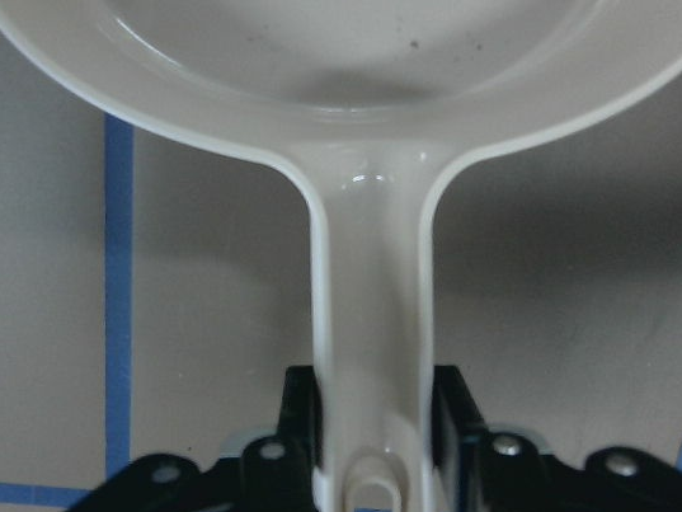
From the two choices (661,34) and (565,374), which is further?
(565,374)

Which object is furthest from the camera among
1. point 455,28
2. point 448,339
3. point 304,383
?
point 448,339

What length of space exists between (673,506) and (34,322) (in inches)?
8.33

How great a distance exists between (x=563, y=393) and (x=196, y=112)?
0.579 feet

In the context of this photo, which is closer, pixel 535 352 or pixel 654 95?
pixel 654 95

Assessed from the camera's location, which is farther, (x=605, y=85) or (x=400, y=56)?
(x=400, y=56)

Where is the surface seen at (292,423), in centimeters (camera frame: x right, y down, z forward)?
(-1.0, 3.5, 12.3)

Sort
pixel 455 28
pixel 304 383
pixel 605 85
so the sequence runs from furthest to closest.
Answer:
1. pixel 455 28
2. pixel 605 85
3. pixel 304 383

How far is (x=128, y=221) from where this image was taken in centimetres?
21.4

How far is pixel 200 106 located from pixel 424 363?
10.2 centimetres

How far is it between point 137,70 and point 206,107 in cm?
2.4

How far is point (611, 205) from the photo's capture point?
0.721ft

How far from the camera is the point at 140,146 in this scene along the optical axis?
0.207 meters

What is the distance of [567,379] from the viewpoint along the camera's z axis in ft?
0.781

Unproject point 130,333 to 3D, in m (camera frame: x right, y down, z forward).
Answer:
(-0.080, 0.030, 0.225)

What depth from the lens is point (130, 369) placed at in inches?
9.02

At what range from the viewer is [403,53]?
0.656 feet

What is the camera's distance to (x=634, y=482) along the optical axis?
0.100m

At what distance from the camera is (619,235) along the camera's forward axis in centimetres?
22.3

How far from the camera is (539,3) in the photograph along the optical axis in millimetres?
197

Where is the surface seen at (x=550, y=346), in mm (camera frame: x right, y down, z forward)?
(82, 35, 234)

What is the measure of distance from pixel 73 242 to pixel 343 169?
0.375 feet
